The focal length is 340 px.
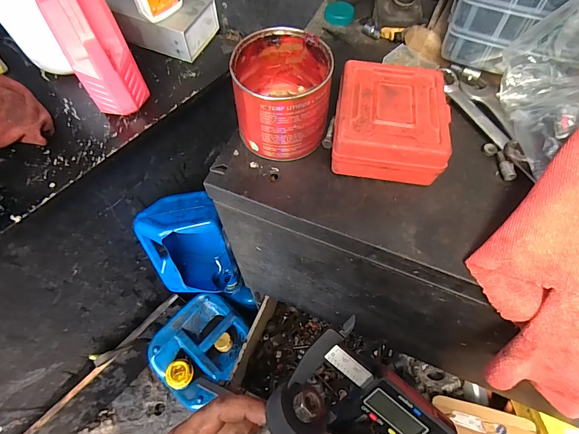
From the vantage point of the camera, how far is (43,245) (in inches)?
27.05

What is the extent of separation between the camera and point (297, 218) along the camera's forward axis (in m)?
0.348

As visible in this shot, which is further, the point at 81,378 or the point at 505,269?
the point at 81,378

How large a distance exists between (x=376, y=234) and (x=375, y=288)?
4.19 inches

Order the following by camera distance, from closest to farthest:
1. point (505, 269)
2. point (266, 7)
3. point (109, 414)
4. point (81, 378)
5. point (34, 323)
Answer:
point (505, 269) < point (266, 7) < point (34, 323) < point (81, 378) < point (109, 414)

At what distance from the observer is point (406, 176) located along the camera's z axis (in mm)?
352

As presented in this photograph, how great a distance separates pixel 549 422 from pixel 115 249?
39.06 inches

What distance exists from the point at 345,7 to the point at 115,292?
905mm

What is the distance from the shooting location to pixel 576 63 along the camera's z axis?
0.372 m

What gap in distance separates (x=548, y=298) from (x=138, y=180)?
776 millimetres

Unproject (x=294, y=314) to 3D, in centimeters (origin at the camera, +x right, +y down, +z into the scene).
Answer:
(1.4, 25.6, 89.1)

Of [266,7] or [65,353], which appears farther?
[65,353]

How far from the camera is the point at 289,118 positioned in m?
0.328

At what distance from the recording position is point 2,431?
934mm

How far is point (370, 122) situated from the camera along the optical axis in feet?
1.115

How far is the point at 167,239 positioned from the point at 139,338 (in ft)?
1.304

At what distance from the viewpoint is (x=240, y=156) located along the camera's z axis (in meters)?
0.388

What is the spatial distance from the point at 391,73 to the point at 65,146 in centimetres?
58.2

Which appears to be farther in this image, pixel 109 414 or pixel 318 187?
pixel 109 414

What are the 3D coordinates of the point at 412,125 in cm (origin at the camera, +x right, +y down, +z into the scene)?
(12.2, -9.1, 33.8)

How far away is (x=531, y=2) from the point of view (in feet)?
1.131

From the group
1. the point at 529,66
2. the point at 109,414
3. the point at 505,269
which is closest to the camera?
the point at 505,269

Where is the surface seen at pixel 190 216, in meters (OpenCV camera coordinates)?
(-0.242, -0.002, 0.835)
